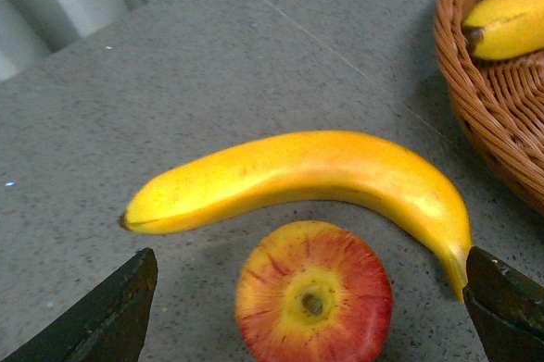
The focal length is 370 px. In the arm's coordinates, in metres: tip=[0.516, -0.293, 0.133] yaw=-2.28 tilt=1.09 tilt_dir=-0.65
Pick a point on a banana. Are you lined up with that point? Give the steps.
Banana: pixel (522, 20)
Where the gripper would land, going straight down: (305, 299)
Offset right in the picture ~ 0.132 m
Offset up in the picture ~ 0.155 m
Picture right, in the arm's axes = (cos(yaw), sin(yaw)) = (cos(-2.28), sin(-2.28)) = (-0.651, -0.759)
Picture up, in the arm's axes = (-sin(yaw), cos(yaw)) = (0.759, -0.651)
Move = offset right * picture right + offset up * picture up = 0.132 * (-0.651, -0.759) + 0.155 * (0.759, -0.651) = (0.032, -0.201) m
Goal = tip + move = (0.516, -0.293) + (0.032, -0.201) = (0.548, -0.494) m
Length of the move = sqrt(0.032**2 + (-0.201)**2) = 0.204 m
Lined up (within 0.02 m)? 0.204 >= 0.02, so no
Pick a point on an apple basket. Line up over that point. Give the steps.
Apple basket: pixel (522, 85)
Where the gripper would land, going straight down: (305, 299)
Offset right in the picture ~ 0.146 m
Offset up in the picture ~ 0.143 m
Picture right, in the arm's axes = (cos(yaw), sin(yaw)) = (cos(-2.28), sin(-2.28)) = (-0.651, -0.759)
Picture up, in the arm's axes = (-sin(yaw), cos(yaw)) = (0.759, -0.651)
Move = offset right * picture right + offset up * picture up = 0.146 * (-0.651, -0.759) + 0.143 * (0.759, -0.651) = (0.013, -0.204) m
Goal = tip + move = (0.516, -0.293) + (0.013, -0.204) = (0.529, -0.497) m
Length of the move = sqrt(0.013**2 + (-0.204)**2) = 0.204 m
Already lined up (within 0.02 m)? 0.204 >= 0.02, so no
